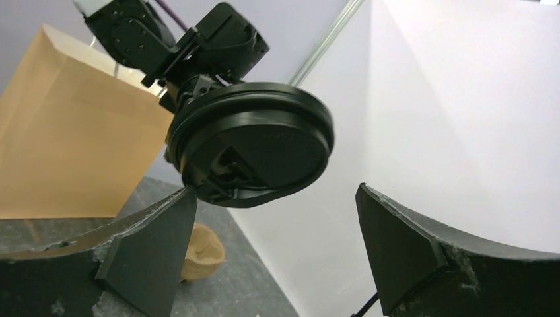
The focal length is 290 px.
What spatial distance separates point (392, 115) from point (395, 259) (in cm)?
74.0

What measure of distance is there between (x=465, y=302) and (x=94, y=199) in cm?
59.5

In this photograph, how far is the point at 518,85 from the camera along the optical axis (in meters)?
0.62

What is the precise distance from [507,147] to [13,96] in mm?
887

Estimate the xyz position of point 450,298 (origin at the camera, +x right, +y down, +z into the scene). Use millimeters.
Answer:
(41, 34, 68)

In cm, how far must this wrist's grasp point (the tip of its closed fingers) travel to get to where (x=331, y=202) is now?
67.4

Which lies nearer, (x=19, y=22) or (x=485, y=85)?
(x=19, y=22)

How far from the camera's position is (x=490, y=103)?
0.64 m

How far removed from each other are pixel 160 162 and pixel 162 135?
40.3 cm

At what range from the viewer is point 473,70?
68.3 cm

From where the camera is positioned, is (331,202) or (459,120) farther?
(331,202)

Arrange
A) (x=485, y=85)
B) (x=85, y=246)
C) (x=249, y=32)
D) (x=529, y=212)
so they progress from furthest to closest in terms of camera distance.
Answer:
(x=485, y=85) > (x=529, y=212) > (x=249, y=32) > (x=85, y=246)

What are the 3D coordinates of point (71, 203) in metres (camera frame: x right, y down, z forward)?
(-0.358, 0.075, 0.490)

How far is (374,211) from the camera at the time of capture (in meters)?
0.12

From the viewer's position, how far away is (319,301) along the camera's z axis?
721mm

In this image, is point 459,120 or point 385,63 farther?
point 385,63

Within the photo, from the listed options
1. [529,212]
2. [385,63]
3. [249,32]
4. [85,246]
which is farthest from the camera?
[385,63]

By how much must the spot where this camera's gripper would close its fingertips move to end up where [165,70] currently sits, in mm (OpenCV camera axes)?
(-116, -109, 145)

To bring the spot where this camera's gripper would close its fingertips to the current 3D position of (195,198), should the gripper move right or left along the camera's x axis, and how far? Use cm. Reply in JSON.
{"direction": "left", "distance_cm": 4.1}

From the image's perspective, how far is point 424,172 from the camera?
2.245 ft

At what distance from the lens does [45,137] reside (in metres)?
0.40

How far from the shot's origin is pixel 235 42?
296 mm

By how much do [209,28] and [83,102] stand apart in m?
0.24

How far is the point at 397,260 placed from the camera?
98 mm

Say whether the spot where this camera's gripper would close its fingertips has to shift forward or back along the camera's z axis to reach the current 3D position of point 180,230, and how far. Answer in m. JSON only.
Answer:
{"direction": "back", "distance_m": 0.026}

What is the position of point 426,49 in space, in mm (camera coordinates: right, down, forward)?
(400, -296, 763)

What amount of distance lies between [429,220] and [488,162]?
25.80 inches
